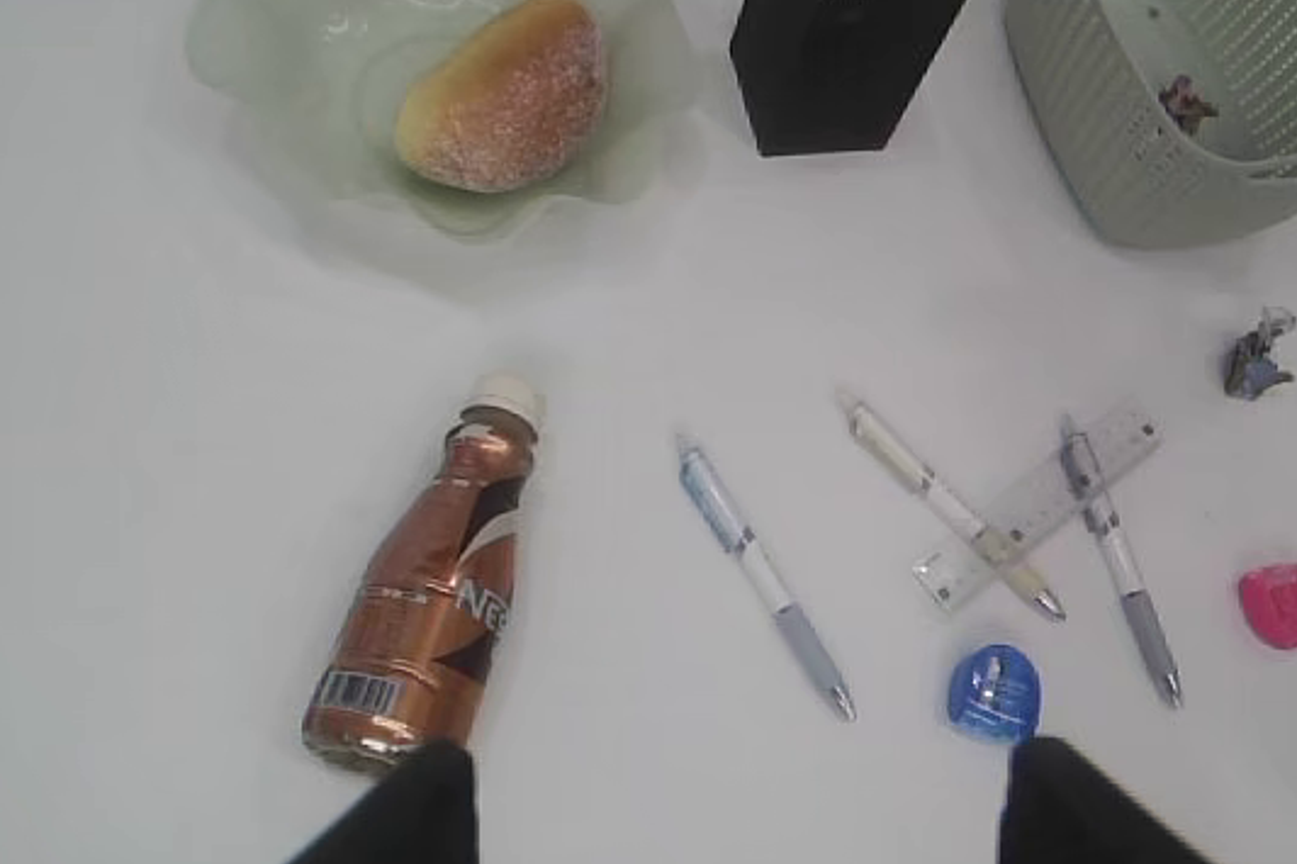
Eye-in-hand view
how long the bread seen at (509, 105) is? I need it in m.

0.105 m

